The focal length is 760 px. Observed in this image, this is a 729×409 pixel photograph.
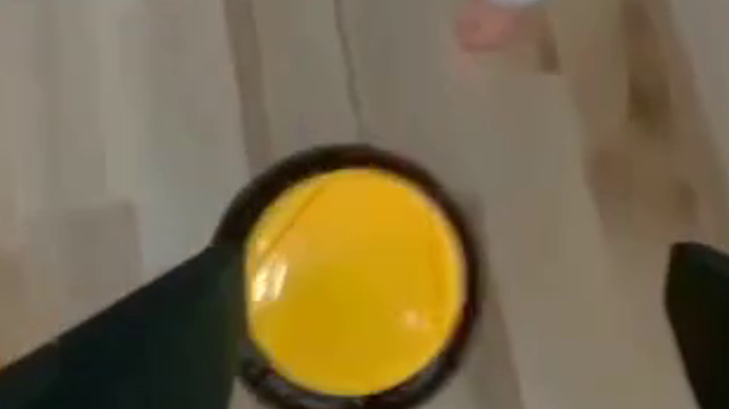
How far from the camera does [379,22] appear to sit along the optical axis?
1.020 feet

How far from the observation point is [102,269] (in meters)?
0.29

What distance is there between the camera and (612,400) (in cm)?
29.7

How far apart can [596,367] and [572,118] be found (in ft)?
0.33

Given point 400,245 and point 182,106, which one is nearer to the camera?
point 400,245

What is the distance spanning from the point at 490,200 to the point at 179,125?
12.5 cm

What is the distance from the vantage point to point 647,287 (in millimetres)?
304

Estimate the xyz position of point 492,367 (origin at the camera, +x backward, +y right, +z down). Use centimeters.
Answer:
(-29.6, 4.9, 6.2)

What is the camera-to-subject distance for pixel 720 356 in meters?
0.09

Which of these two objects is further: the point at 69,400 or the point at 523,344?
the point at 523,344

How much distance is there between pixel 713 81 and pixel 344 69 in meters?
0.16

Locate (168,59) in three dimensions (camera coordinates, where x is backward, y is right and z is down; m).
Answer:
(-0.304, -0.077, -0.057)

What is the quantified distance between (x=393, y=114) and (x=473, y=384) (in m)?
0.11

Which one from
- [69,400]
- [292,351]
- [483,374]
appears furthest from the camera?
[483,374]

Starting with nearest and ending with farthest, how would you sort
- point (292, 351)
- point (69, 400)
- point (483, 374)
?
point (69, 400) → point (292, 351) → point (483, 374)

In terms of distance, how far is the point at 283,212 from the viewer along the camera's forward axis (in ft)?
0.53

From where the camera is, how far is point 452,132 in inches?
12.09

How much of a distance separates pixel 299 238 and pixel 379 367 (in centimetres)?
3.1

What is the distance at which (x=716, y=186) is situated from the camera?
1.018ft

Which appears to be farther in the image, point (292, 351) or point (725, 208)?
point (725, 208)

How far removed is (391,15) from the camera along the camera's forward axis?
12.26 inches

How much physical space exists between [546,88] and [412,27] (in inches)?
2.39

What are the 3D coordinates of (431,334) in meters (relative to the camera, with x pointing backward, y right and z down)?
(-0.160, 0.014, 0.027)
